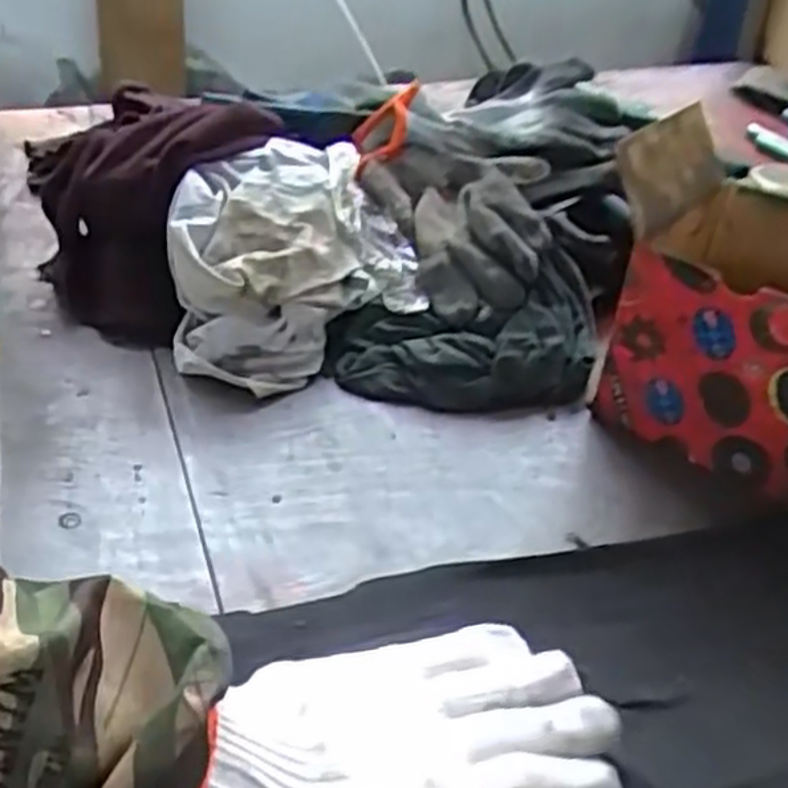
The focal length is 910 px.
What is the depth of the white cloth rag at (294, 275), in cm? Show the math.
Edges: (168, 263), (418, 263)
Real size ≈ 18.0 cm
Apparent size = 418 − 168 = 250 px
Distance from the camera = focal length × real size ÷ apparent size = 910 × 18.0 ÷ 250 = 65.5 cm
